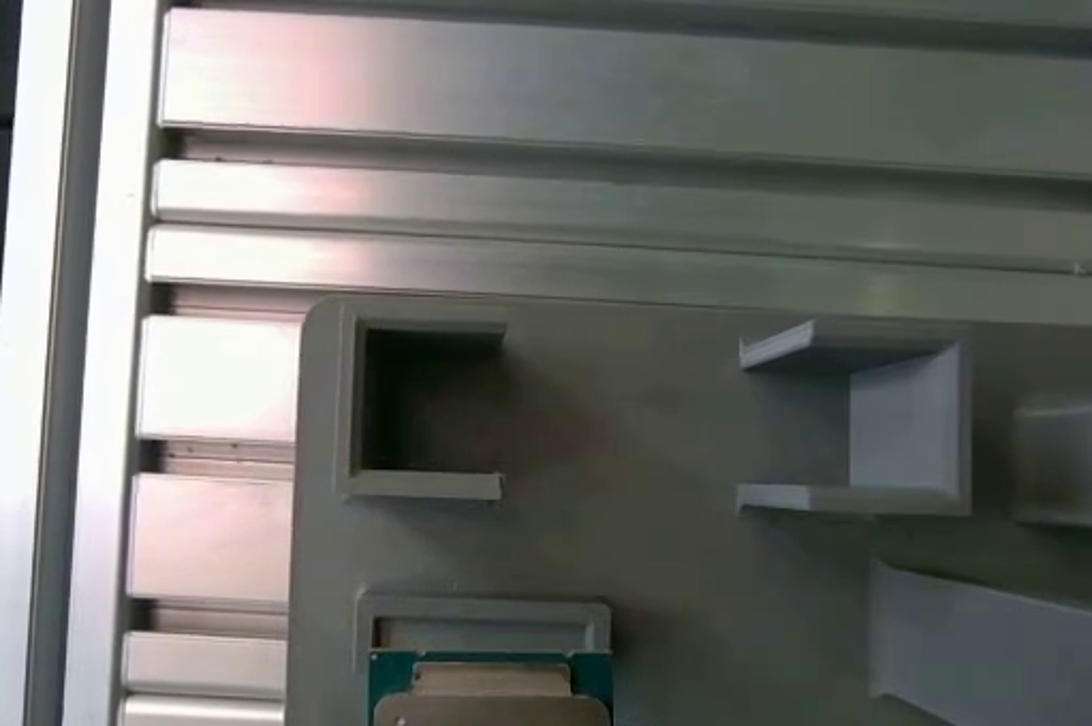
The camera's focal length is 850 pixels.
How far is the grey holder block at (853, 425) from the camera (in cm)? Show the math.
Physical span ≈ 3.8 cm
Edge pixels: (853, 323), (853, 513)
Apparent span = 513 − 323 = 190 px
Distance = focal length × physical span / apparent span = 850 × 3.8 / 190 = 17.0 cm
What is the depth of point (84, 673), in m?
0.211
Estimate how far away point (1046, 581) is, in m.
0.206
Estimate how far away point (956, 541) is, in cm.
20.6
